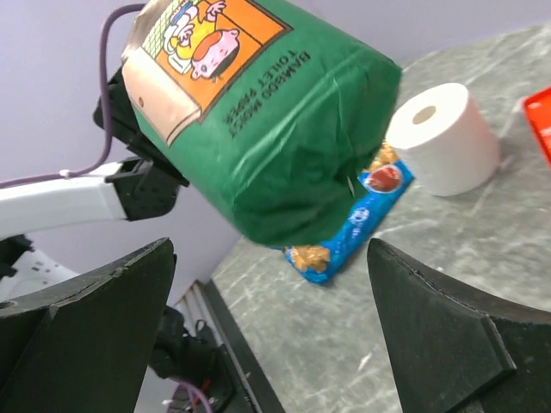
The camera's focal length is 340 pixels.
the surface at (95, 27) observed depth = 64.4 centimetres
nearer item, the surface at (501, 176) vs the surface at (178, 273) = the surface at (501, 176)
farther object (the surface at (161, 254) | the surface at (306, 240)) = the surface at (306, 240)
